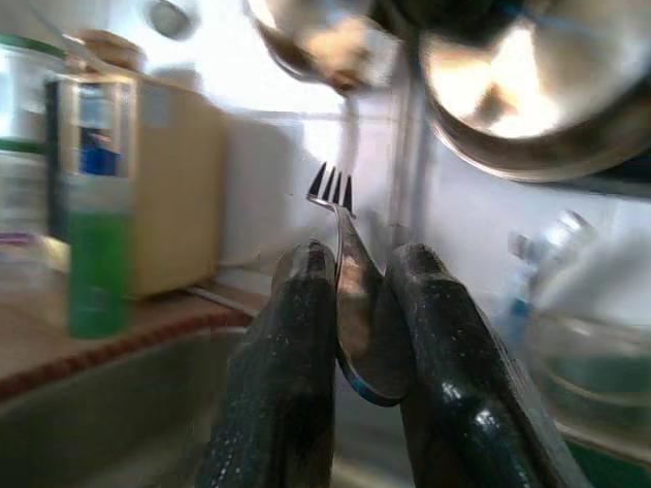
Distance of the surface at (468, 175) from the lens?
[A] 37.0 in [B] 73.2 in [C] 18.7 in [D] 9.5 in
C
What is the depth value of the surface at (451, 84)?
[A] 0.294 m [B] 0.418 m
B
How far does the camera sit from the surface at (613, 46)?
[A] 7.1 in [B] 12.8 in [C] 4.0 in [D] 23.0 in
B
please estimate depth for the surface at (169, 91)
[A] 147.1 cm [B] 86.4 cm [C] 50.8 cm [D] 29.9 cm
C
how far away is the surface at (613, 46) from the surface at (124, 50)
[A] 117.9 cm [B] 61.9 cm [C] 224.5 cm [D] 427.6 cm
B
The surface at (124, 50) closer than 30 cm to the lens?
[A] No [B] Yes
A
